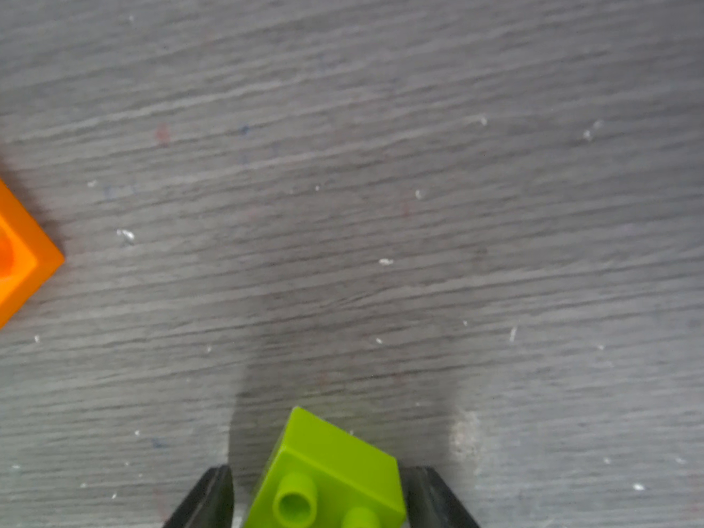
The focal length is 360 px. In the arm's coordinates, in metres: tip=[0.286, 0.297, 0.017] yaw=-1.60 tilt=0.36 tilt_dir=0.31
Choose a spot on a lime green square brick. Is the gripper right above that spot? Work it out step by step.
Lime green square brick: pixel (321, 512)
Going straight down, the gripper lands at: (333, 483)
Offset right in the picture ≈ -0.001 m
Offset up in the picture ≈ 0.002 m
Picture right, in the arm's axes = (cos(yaw), sin(yaw)) = (cos(-1.60), sin(-1.60)) = (-0.029, -1.000)
Picture up, in the arm's axes = (-sin(yaw), cos(yaw)) = (1.000, -0.029)
Move = offset right × picture right + offset up × picture up = -0.001 × (-0.029, -1.000) + 0.002 × (1.000, -0.029) = (0.002, 0.001) m
New position = tip + move = (0.286, 0.297) + (0.002, 0.001) = (0.288, 0.298) m
Distance to move = √(0.002² + 0.001²) = 0.002 m
Lined up (within 0.02 m)? 0.002 < 0.02, so yes
